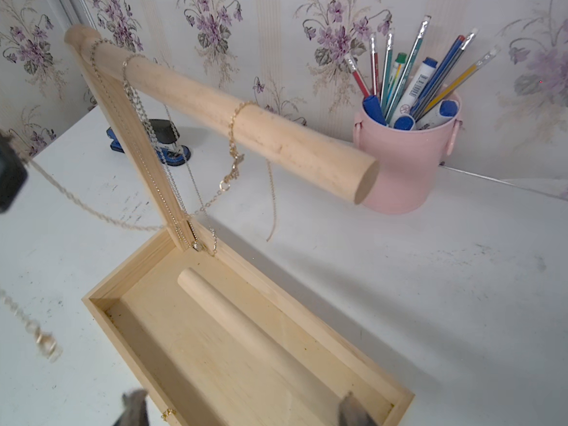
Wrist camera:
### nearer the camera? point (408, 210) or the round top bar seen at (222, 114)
round top bar seen at (222, 114)

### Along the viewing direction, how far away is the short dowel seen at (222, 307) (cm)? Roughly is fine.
20

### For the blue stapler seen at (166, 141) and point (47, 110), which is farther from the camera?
point (47, 110)

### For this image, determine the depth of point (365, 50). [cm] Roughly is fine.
45

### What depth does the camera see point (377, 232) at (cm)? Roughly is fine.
41

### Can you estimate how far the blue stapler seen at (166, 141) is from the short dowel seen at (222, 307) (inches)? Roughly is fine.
14

